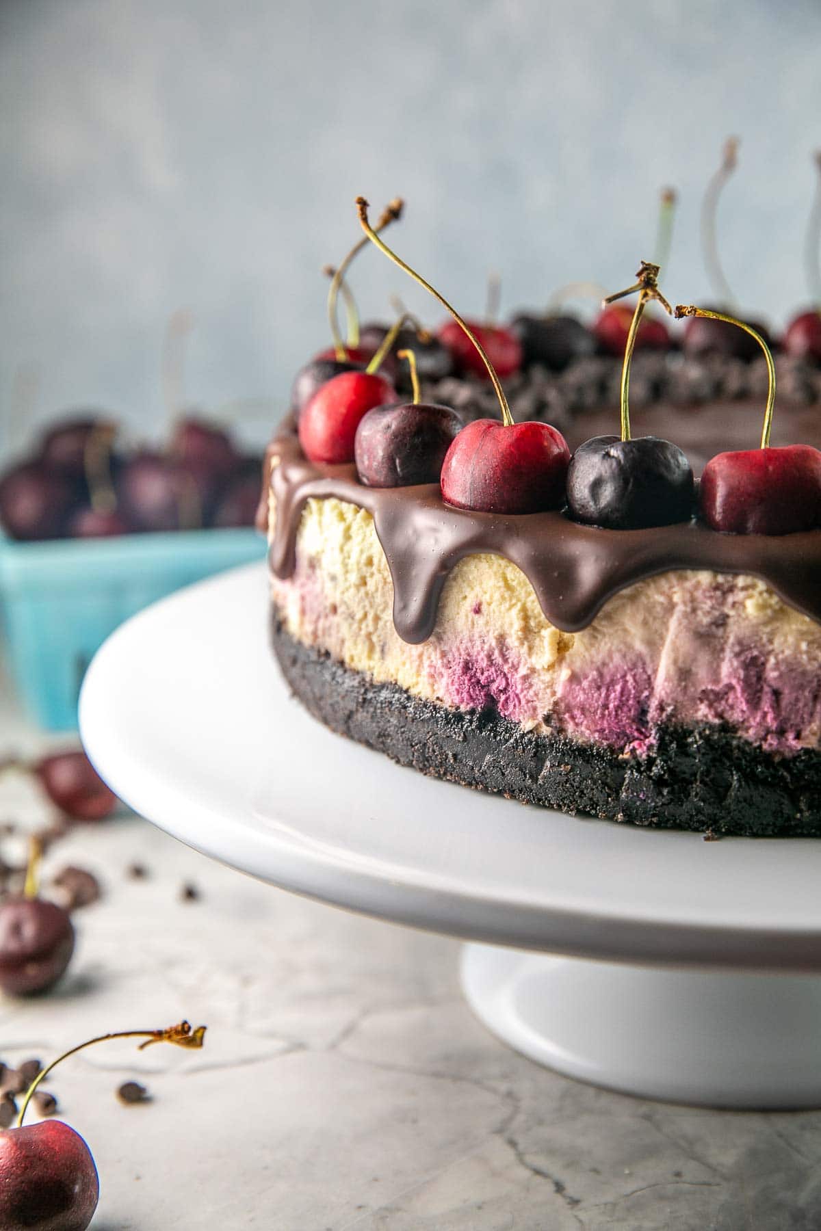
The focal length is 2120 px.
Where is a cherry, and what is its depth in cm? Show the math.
Location: (494, 443)
Opposite edges: (363, 197), (531, 510)
Size in the image = sqrt((531 - 363)^2 + (510 - 197)^2) = 355 px
Actual size: about 6.3 cm
Depth = focal length * actual size / size in the image = 2120 * 6.3 / 355 = 37.6 cm
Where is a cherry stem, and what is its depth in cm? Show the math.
Location: (445, 306)
Opposite edges: (356, 200), (514, 424)
Size in the image = sqrt((514 - 356)^2 + (424 - 200)^2) = 274 px
Actual size: about 4.9 cm
Depth = focal length * actual size / size in the image = 2120 * 4.9 / 274 = 37.9 cm
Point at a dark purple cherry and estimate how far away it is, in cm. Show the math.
Location: (629, 483)
Opposite edges: (568, 480), (693, 485)
Size in the image = sqrt((693 - 568)^2 + (485 - 480)^2) = 125 px
Actual size: about 2.2 cm
Depth = focal length * actual size / size in the image = 2120 * 2.2 / 125 = 37.3 cm
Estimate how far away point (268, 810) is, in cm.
37.7
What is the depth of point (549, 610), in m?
0.370
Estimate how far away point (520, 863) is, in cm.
35.9
